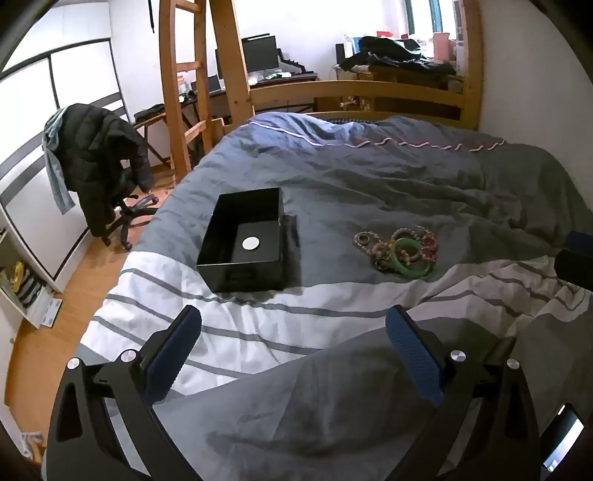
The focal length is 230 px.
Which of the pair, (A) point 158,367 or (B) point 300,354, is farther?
(B) point 300,354

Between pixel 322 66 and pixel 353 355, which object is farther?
pixel 322 66

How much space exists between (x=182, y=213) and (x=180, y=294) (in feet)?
0.599

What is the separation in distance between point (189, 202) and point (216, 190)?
2.57 inches

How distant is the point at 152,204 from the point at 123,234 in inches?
19.24

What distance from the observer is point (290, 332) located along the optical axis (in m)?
0.278

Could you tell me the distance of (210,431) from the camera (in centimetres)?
13.0

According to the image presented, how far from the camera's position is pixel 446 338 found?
19.1cm

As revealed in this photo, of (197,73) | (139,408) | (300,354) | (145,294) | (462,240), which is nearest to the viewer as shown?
(139,408)

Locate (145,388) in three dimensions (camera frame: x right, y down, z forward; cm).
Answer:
(-5.1, 4.9, 5.4)

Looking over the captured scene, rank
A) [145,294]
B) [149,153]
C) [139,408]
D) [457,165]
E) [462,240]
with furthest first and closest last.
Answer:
1. [149,153]
2. [457,165]
3. [462,240]
4. [145,294]
5. [139,408]

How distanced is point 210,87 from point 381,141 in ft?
5.865

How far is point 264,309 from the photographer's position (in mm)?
304

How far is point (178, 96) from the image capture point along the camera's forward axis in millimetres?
546

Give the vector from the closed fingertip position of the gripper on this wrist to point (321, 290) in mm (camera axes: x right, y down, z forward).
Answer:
(39, 28, 187)

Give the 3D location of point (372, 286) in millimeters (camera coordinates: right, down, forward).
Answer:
(113, 59, 312)

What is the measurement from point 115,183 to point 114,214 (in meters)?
0.240

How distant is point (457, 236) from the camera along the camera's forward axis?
0.336m

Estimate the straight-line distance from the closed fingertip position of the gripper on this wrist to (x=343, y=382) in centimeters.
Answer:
10.3

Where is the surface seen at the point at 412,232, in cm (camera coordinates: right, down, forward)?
(21.4, -2.4, 37.3)

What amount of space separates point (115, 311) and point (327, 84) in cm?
99.9

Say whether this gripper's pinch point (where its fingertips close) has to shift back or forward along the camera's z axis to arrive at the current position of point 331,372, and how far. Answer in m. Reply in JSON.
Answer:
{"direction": "forward", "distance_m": 0.050}

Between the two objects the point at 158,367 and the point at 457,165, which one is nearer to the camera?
the point at 158,367

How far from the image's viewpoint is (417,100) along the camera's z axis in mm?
799

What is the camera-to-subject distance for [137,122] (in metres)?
1.412

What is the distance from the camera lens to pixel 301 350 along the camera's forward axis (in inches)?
10.32

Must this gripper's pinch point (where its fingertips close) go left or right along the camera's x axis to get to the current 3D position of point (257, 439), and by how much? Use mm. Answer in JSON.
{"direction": "left", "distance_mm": 28}
